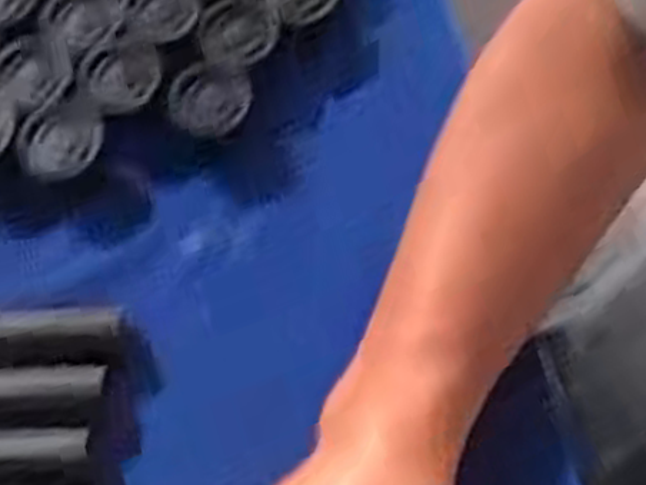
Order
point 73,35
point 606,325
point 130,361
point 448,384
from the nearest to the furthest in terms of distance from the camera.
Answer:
1. point 448,384
2. point 130,361
3. point 73,35
4. point 606,325

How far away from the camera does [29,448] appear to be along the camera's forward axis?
1.332 feet

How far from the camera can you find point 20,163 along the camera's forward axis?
453 millimetres

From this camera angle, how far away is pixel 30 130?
0.46 m

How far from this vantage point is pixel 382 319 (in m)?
0.42

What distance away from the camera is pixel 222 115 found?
0.47 meters

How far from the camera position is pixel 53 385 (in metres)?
0.41

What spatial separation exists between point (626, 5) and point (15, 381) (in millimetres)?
277

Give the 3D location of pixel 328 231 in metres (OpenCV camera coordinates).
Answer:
(0.002, -0.005, 0.500)

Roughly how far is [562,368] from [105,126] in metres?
0.24

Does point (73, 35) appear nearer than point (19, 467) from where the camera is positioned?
No

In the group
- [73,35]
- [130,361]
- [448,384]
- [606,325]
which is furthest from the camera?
[606,325]

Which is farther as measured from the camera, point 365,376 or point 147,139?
point 147,139

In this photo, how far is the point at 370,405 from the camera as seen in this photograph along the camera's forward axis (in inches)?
15.21

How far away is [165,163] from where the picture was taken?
45.9 centimetres

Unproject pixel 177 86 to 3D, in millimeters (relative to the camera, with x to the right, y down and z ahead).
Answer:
(-63, -68, 466)

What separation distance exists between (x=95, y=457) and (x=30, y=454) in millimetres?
25

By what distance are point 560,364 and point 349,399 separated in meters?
0.15

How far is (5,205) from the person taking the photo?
44.9 cm

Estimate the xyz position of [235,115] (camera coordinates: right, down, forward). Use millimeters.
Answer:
(-38, -55, 464)

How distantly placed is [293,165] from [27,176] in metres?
0.12

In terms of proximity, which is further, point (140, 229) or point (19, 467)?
point (140, 229)

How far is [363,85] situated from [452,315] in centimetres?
15.6
